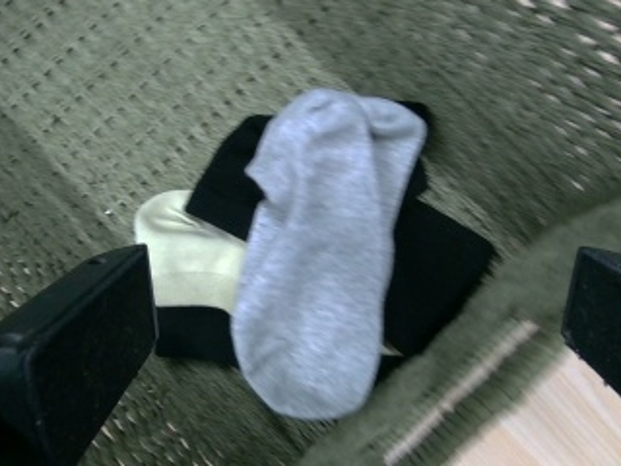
How far from the grey sock seen at (x=325, y=241) is point (x=495, y=327) in mm? A rough figure will do.

82

I'd like the distance from the camera to point (x=274, y=356). Answer in mm. A rough figure will do.

198

Which lies at the greater depth: the pale yellow-white sock seen at (x=187, y=255) or the grey sock seen at (x=325, y=241)?

pale yellow-white sock

I need to know: is the black sock seen at (x=435, y=265) over 99mm from the camera?

yes

Is it point (x=2, y=197) or point (x=503, y=313) that's farther from the camera?

point (x=2, y=197)

what depth is point (x=567, y=166) at
Answer in mm. A rough figure will do.

218

Between point (x=255, y=82) and point (x=495, y=327), what's closest to the camera?

point (x=495, y=327)

